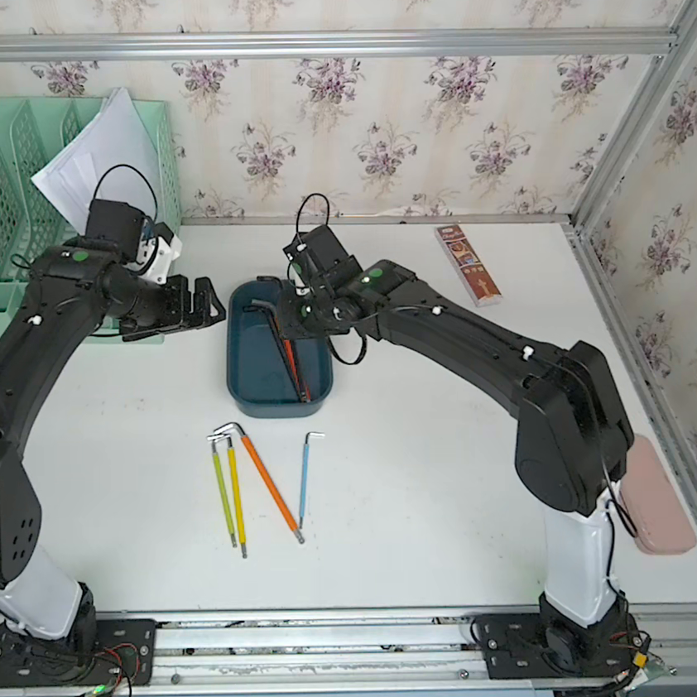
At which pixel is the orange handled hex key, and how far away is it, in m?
(249, 446), 0.921 m
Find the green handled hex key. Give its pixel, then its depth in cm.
(212, 441), 92.6 cm
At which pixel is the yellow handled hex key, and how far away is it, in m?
(235, 481), 0.887 m
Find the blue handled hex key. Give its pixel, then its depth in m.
(305, 448), 0.922 m
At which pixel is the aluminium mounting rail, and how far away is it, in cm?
(264, 657), 75.9 cm
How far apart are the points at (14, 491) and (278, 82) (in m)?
0.806
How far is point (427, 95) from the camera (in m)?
1.073
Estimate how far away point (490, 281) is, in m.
1.120
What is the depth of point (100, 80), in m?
1.041
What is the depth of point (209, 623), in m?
0.779
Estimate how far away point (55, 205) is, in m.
0.931
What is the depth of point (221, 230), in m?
1.251
